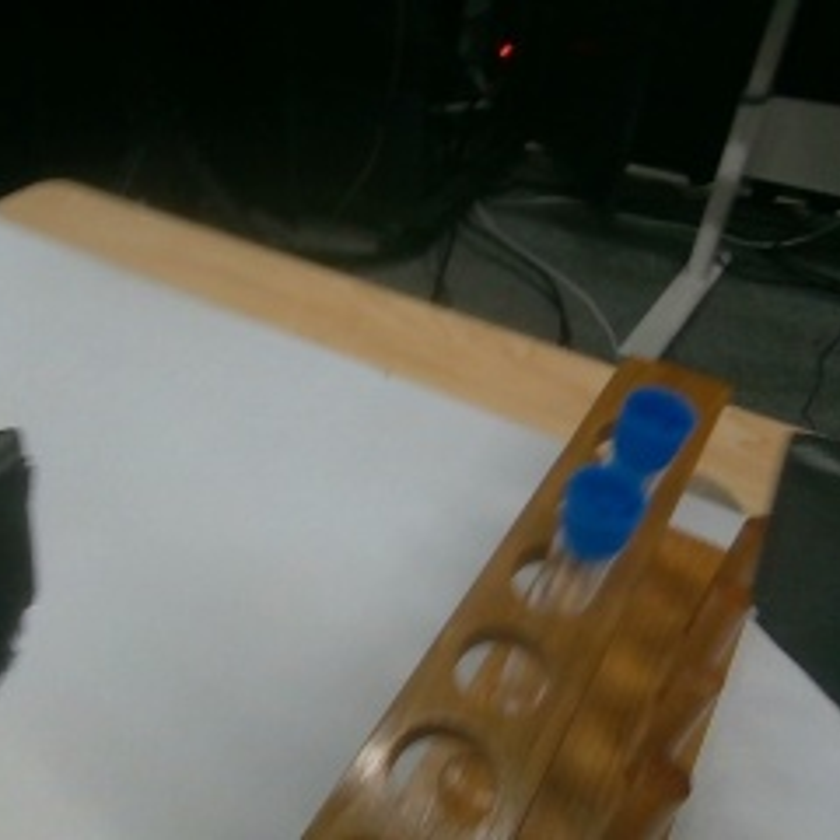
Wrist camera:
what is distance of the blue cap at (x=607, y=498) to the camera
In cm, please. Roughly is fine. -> Close to 16cm.
